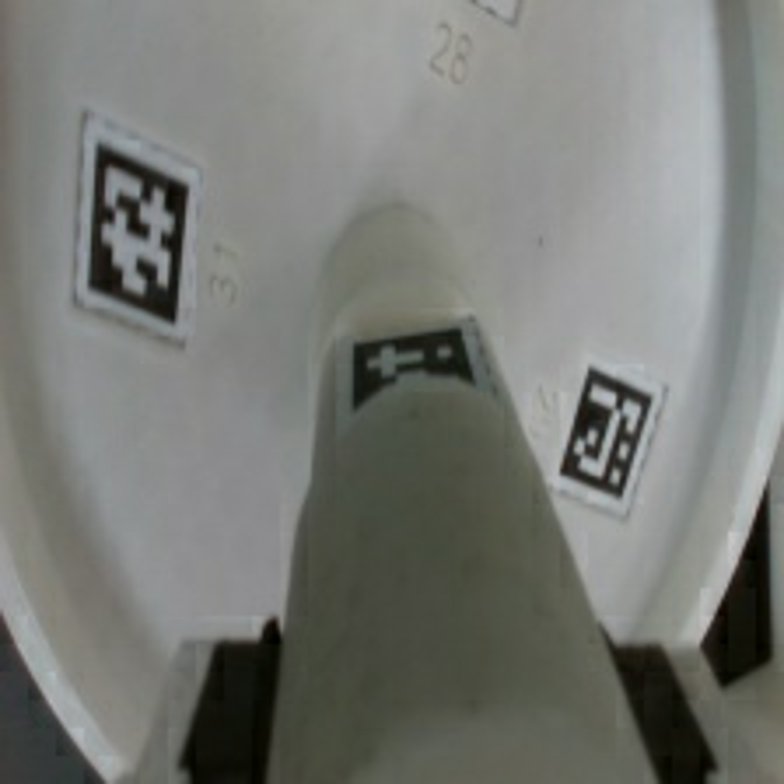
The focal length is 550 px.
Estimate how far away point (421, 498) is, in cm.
7.5
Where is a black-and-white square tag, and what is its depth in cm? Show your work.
Location: (141, 201)
Edges: (82, 227), (194, 231)
Span in pixels = √((194 - 82)² + (231 - 227)²) = 112 px
Physical span ≈ 2.4 cm
Distance from the camera = focal length × physical span / span in pixels = 550 × 2.4 / 112 = 11.8 cm
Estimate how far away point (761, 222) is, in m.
0.14
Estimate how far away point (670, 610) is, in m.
0.17
